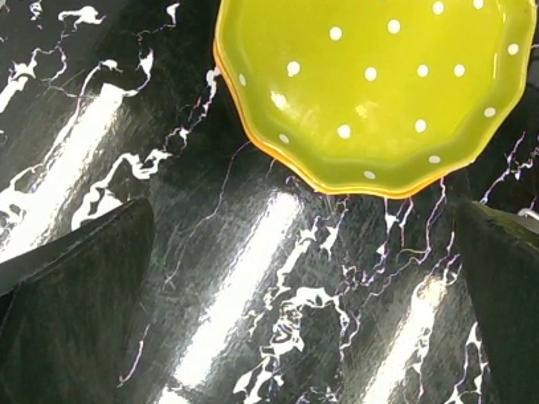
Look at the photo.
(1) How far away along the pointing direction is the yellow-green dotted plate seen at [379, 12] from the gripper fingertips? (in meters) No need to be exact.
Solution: 0.18 m
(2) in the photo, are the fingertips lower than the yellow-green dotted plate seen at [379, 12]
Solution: yes
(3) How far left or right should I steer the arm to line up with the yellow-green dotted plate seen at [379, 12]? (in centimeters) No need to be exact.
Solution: 4 cm to the right
